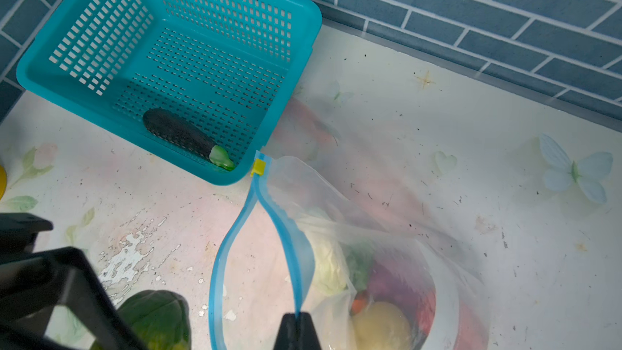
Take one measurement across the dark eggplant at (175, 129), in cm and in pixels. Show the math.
Real size: about 15.0 cm
Endpoints: (144, 114), (228, 156)
Size in the image = sqrt((228 - 144)^2 + (156 - 114)^2) = 94 px
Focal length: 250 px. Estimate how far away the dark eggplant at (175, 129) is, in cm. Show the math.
Depth = focal length * real size / size in the image = 250 * 15.0 / 94 = 39.9 cm
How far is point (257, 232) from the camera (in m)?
0.371
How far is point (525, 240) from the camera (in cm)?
35.4
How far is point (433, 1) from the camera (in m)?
0.371
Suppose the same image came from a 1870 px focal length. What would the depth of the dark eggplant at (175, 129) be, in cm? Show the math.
Depth = focal length * real size / size in the image = 1870 * 15.0 / 94 = 298.4 cm
